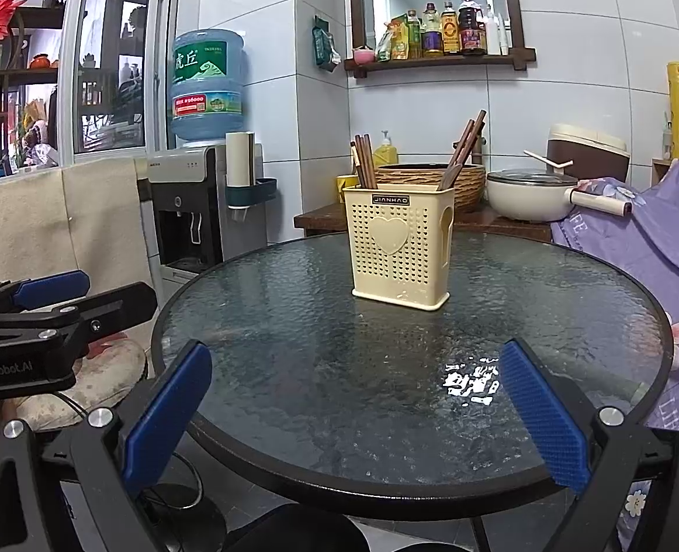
Prompt: How far away from the viewer does the spot at pixel [263, 161] sit in cm? Roughly is fine.
Response: 123 cm

Prompt: When you look at this photo, can you tell me which of the two, the spot at pixel [120, 381] or the spot at pixel [313, 31], is positioned farther away from the camera that took it?
Response: The spot at pixel [313, 31]

Prompt: How much larger is the depth of the spot at pixel [373, 43] than that of the spot at pixel [356, 367] in cm? Roughly is fine.
Response: 94 cm

Prompt: Depth estimate for the spot at pixel [466, 311], please. [cm] Roughly is fine.
Response: 45 cm

Prompt: How far is the spot at pixel [512, 138] located from the spot at pixel [356, 367] in cm? Roughly is fine.
Response: 120 cm

Prompt: Depth estimate for the spot at pixel [512, 138], please. [cm] Roughly is fine.
Response: 118 cm

Prompt: Distance between the spot at pixel [263, 161] and the spot at pixel [313, 31] please
[cm] Roughly is fine.
Response: 52 cm

